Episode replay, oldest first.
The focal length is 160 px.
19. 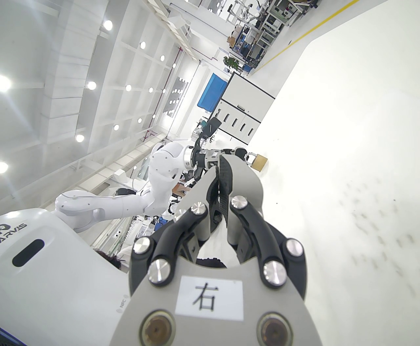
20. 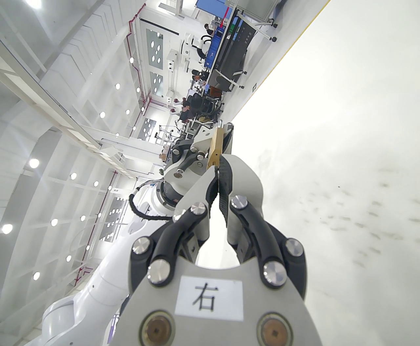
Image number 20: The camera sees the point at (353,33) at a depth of 0.6 feet.
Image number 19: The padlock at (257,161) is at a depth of 1.5 feet.
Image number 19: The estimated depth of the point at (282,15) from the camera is 13.4 feet.
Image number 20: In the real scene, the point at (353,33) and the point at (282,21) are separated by 9.4 feet, point to point.
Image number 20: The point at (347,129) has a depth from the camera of 0.6 feet.
